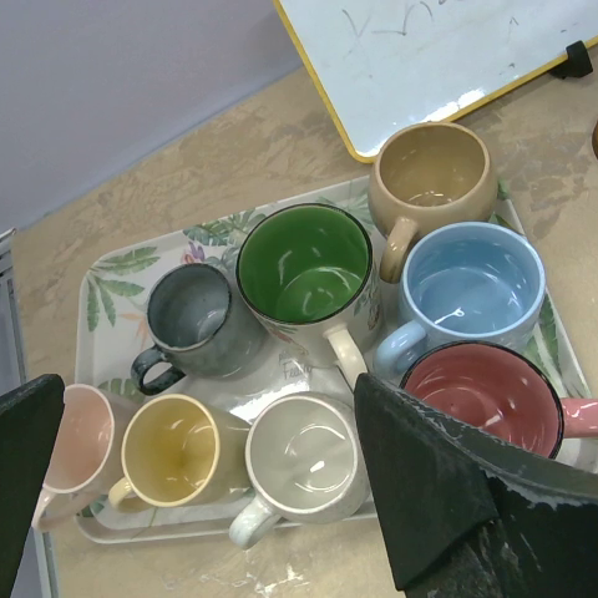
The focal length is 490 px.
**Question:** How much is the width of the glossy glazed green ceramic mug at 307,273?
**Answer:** 132 mm.

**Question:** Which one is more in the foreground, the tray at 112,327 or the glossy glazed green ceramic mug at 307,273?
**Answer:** The glossy glazed green ceramic mug.

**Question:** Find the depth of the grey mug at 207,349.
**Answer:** 391 mm.

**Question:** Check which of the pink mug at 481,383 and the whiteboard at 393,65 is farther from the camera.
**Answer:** The whiteboard.

